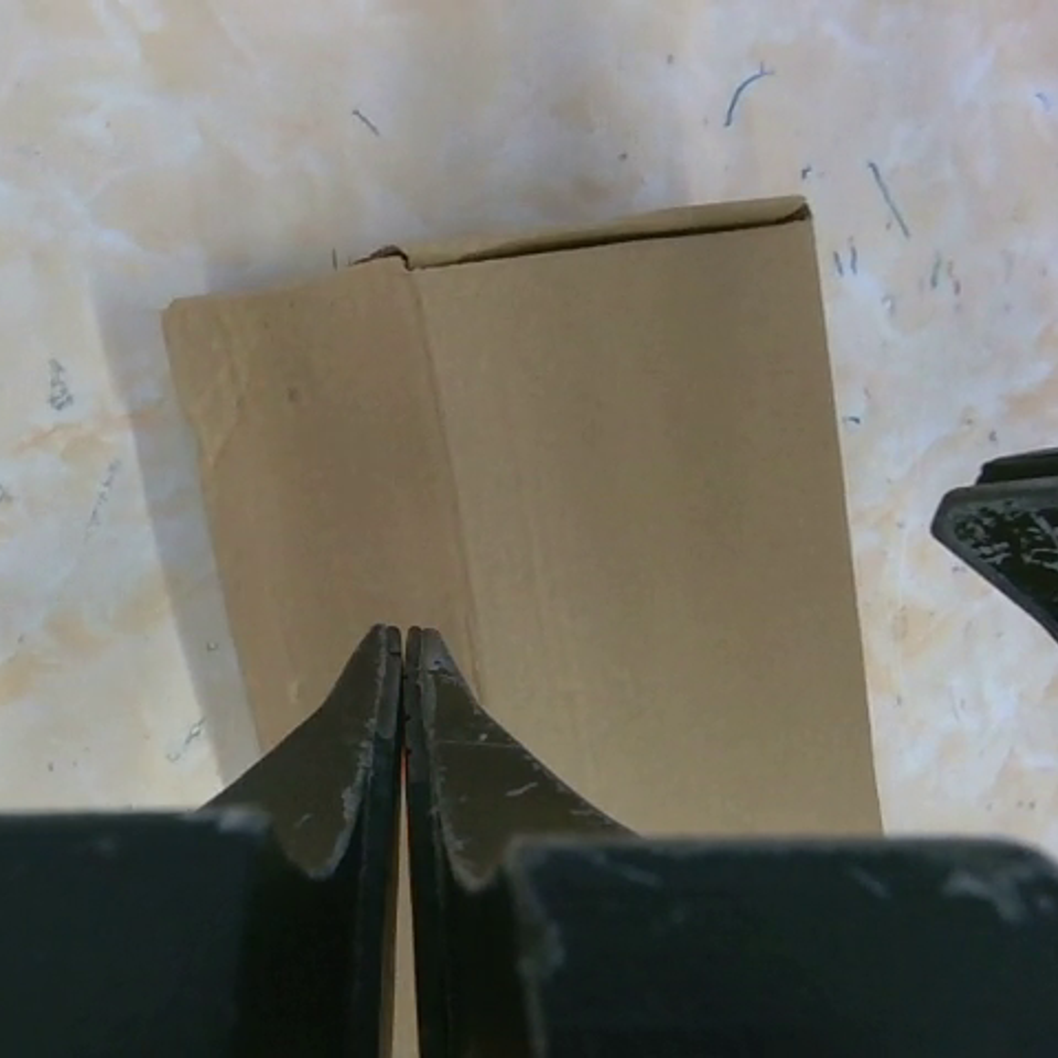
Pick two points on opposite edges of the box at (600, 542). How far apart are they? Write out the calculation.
Physical size ≈ 13.1 cm
Endpoints: (225, 590), (842, 512)
Apparent size = √((842 − 225)² + (590 − 512)²) = 622 px
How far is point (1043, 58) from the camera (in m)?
0.28
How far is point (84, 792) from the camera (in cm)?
20.8
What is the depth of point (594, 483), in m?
0.17
